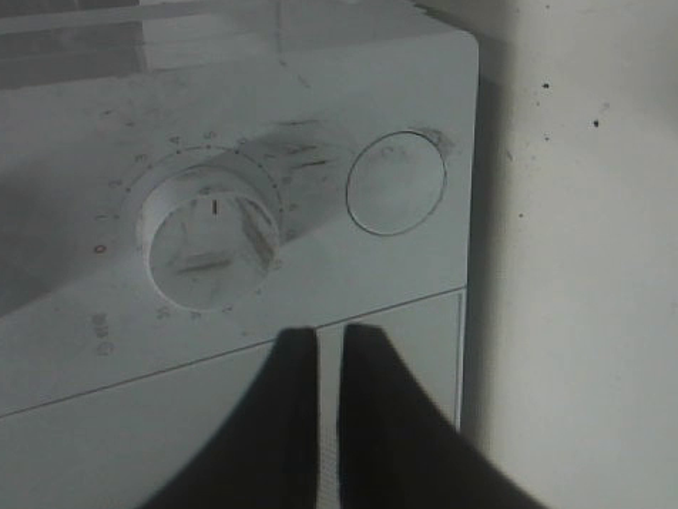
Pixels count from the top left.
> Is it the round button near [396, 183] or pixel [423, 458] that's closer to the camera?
Pixel [423, 458]
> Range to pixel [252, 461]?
7.9 centimetres
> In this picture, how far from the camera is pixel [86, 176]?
18.5 centimetres
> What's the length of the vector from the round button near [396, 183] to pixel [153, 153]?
7.8 centimetres
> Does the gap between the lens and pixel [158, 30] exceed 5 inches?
Yep
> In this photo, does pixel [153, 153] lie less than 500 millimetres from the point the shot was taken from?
Yep
